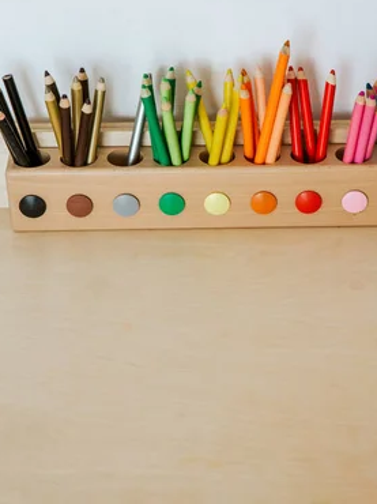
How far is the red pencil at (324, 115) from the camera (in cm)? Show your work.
Edges: (332, 69), (319, 161)
Actual size parallel to the image plane ≈ 8.8 cm
Size in the image = sqrt((332 - 319)^2 + (161 - 69)^2) = 93 px
Focal length ≈ 960 px
Depth = focal length * actual size / size in the image = 960 * 8.8 / 93 = 90.8 cm
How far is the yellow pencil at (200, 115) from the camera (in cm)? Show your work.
Edges: (186, 69), (210, 148)
Actual size parallel to the image plane ≈ 7.8 cm
Size in the image = sqrt((210 - 186)^2 + (148 - 69)^2) = 83 px
Depth = focal length * actual size / size in the image = 960 * 7.8 / 83 = 90.2 cm
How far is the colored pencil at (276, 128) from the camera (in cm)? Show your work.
Edges: (288, 82), (270, 164)
Actual size parallel to the image plane ≈ 7.8 cm
Size in the image = sqrt((288 - 270)^2 + (164 - 82)^2) = 84 px
Depth = focal length * actual size / size in the image = 960 * 7.8 / 84 = 89.1 cm
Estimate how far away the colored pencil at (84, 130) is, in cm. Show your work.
Edges: (88, 102), (80, 167)
Actual size parallel to the image plane ≈ 6.2 cm
Size in the image = sqrt((88 - 80)^2 + (167 - 102)^2) = 65 px
Depth = focal length * actual size / size in the image = 960 * 6.2 / 65 = 91.6 cm
